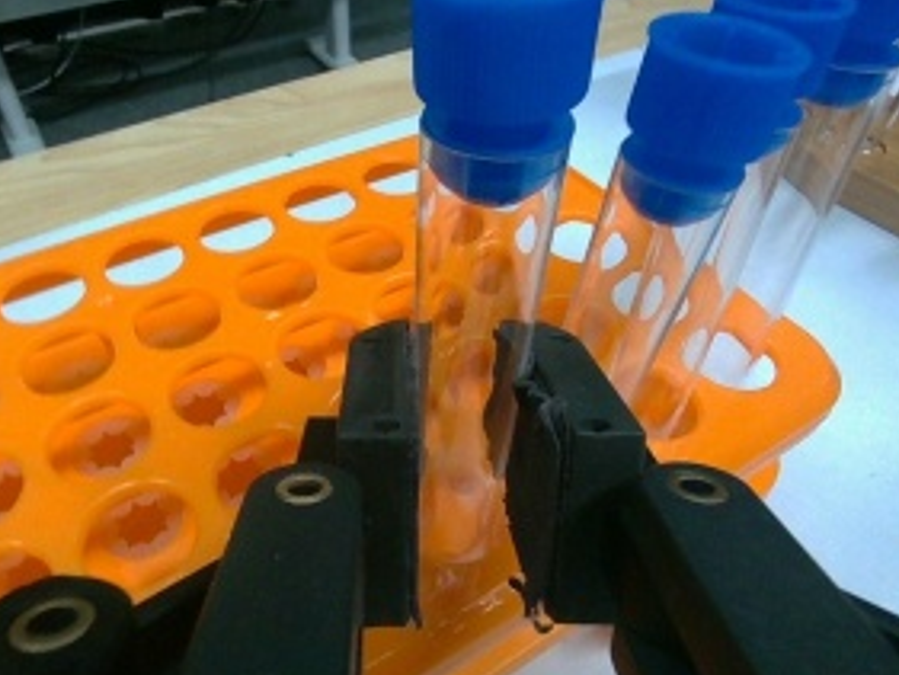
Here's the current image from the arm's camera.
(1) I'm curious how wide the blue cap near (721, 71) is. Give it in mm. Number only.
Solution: 16
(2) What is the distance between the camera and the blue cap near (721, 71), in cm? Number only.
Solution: 6.8
